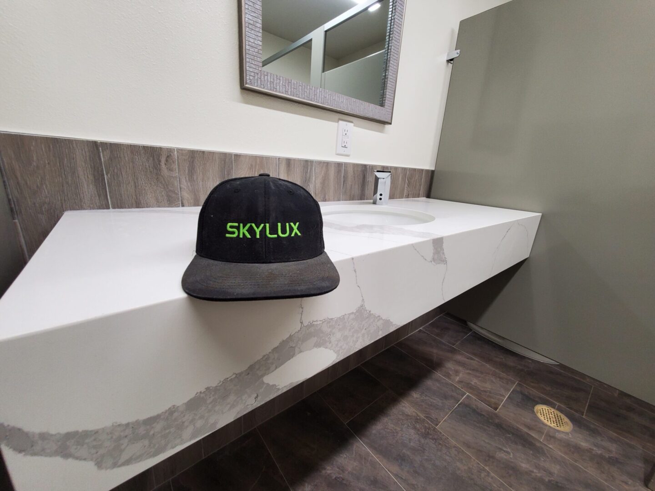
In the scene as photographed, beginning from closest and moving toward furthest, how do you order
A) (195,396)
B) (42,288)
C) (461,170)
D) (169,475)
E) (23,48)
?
(42,288)
(195,396)
(23,48)
(169,475)
(461,170)

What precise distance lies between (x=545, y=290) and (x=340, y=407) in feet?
3.45

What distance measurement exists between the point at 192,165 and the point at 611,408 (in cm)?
180

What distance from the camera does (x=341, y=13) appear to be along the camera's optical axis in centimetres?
91

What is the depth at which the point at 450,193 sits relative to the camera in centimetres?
143

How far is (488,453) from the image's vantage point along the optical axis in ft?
2.80

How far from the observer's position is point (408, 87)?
1.18 meters

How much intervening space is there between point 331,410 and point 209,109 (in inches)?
44.0

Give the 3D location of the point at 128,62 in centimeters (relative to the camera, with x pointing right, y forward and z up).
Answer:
(-46, 60, 42)

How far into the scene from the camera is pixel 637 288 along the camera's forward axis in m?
0.96

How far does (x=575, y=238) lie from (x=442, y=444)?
0.97m

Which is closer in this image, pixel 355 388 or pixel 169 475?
pixel 169 475

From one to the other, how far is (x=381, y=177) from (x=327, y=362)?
788 mm

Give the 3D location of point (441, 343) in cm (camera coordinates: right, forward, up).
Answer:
(63, 143, -54)

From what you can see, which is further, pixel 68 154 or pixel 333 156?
pixel 333 156

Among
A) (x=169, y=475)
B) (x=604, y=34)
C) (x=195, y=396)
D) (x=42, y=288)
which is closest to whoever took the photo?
(x=42, y=288)

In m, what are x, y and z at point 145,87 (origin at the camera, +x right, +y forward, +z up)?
(-0.44, 0.63, 0.39)

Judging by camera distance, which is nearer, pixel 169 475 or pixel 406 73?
pixel 169 475

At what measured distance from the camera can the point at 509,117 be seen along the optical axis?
1.19 m

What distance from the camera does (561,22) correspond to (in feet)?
3.34

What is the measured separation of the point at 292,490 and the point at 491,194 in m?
1.43

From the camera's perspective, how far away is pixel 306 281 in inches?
13.2

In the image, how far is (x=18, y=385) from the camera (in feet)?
0.75
